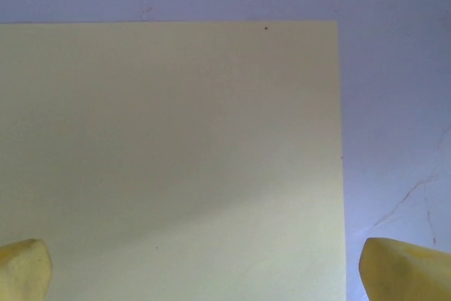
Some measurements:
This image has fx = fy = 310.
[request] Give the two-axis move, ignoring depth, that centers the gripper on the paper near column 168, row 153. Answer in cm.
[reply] Move the gripper 1.3cm to the left and 1.6cm up.
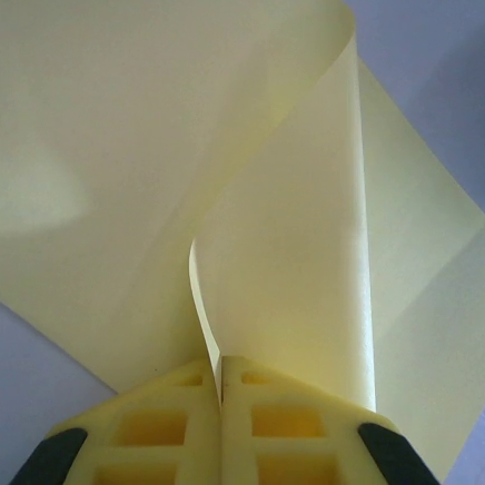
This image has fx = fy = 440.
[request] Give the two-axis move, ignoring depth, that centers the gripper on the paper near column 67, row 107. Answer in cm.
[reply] Move the gripper 3.1cm to the left and 5.4cm up.
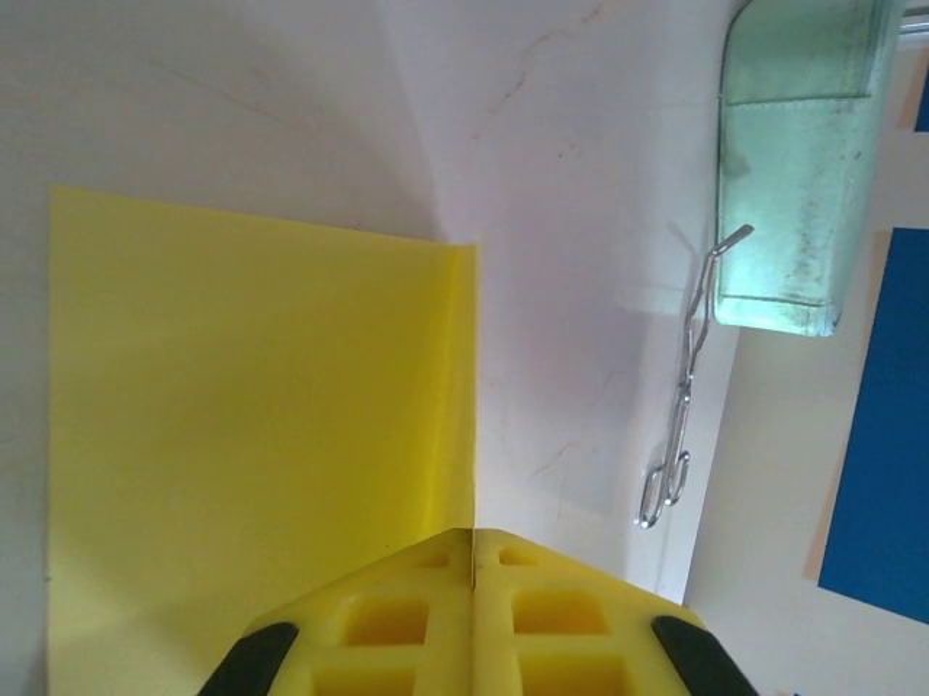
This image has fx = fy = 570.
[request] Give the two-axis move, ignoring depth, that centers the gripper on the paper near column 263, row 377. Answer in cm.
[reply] Move the gripper 4.3cm to the left and 1.6cm up.
